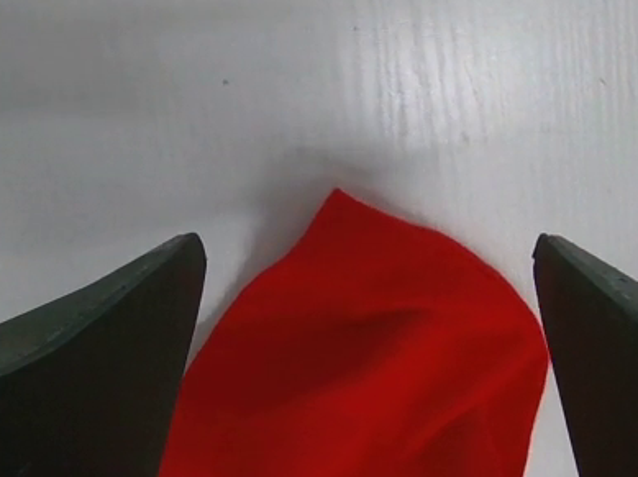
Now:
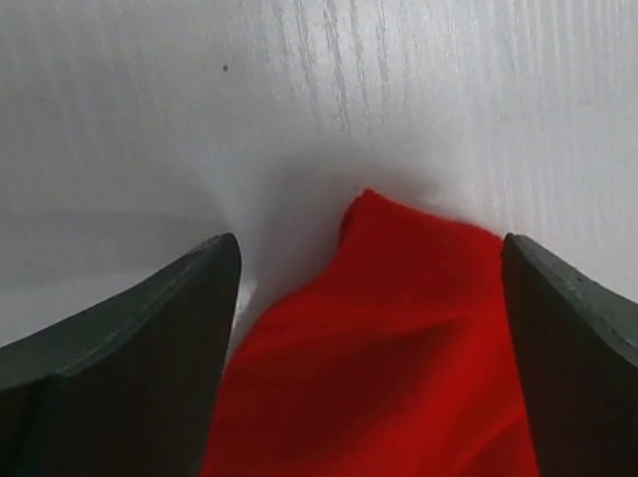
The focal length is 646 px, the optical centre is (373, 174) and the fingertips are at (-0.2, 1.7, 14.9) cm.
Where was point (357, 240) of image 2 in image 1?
[325, 231]
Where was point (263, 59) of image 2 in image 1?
[255, 78]
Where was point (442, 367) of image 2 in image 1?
[397, 349]
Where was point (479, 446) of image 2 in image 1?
[432, 429]
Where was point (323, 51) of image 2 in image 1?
[307, 74]
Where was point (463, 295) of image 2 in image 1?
[423, 288]
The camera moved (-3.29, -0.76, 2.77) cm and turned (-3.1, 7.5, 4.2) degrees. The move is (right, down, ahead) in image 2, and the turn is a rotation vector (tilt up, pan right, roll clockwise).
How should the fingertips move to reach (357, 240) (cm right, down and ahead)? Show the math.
In image 1: (325, 231)
Lens distortion: small
Corrected for the turn = (325, 231) rotated by (3.1, -7.5, -4.2) degrees = (242, 203)
Shift in x = 242 − 357 = -115 px
Pixels from centre = 242 − 373 = -131 px
Depth = (focal length × move right − pixels from centre × move ahead) ÷ shift = (646 × (-3.29) − (-131) × 2.77) ÷ (-115) = (-2125.34 − (-362.87)) ÷ (-115) = -1762.47 ÷ (-115) = 15.3 cm
Right of the camera = (x − centre x) × depth ÷ focal length = (357 − 373) × 15.3 ÷ 646 = -0.4 cm
Down from the camera = (y − centre y) × depth ÷ focal length = (240 − 174) × 15.3 ÷ 646 = 1.6 cm
From the fingertips = (right, down, depth) − fingertips = (-0.4, 1.6, 15.3) − (-0.2, 1.7, 14.9) = (-0.2, -0.1, 0.4) cm
Would closing now pinch that exact spot? yes
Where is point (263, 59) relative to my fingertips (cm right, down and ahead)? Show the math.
In image 1: (255, 78)
Lens distortion: small
Corrected for the turn = (255, 78) rotated by (3.1, -7.5, -4.2) degrees = (155, 51)
Shift in x = 155 − 263 = -108 px
Pixels from centre = 155 − 373 = -218 px
Depth = (focal length × move right − pixels from centre × move ahead) ÷ shift = (646 × (-3.29) − (-218) × 2.77) ÷ (-108) = (-2125.34 − (-603.86)) ÷ (-108) = -1521.48 ÷ (-108) = 14.1 cm
Right of the camera = (x − centre x) × depth ÷ focal length = (263 − 373) × 14.1 ÷ 646 = -2.4 cm
Down from the camera = (y − centre y) × depth ÷ focal length = (59 − 174) × 14.1 ÷ 646 = -2.5 cm
From the fingertips = (right, down, depth) − fingertips = (-2.4, -2.5, 14.1) − (-0.2, 1.7, 14.9) = (-2.2, -4.2, -0.8) cm
Would closing now pinch that exact spot? no
